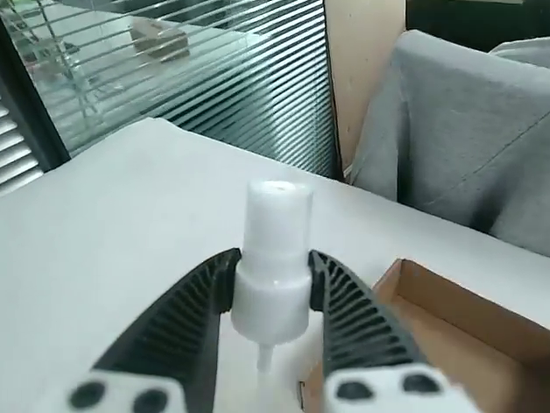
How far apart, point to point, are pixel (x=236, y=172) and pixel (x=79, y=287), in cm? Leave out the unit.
25.9
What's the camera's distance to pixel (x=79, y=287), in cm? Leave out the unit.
44.6
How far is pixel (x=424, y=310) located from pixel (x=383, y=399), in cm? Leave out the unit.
34.5
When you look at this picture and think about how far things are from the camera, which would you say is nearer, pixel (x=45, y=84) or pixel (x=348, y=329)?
pixel (x=348, y=329)
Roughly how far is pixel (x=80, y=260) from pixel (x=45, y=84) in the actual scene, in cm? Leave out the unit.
35.4
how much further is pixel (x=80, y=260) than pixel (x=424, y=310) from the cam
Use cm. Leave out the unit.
9.4
